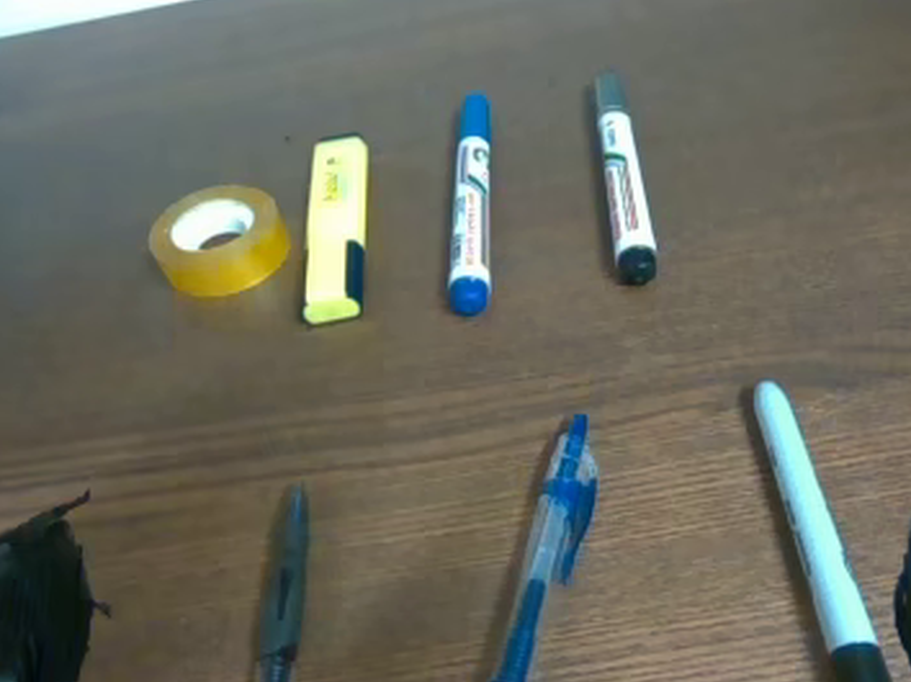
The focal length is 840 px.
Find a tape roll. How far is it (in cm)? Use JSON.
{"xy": [212, 268], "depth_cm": 34.7}
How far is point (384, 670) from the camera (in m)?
0.228
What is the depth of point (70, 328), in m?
0.352
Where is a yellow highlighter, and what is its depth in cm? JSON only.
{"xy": [338, 199], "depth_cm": 36.8}
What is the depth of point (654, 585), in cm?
23.5
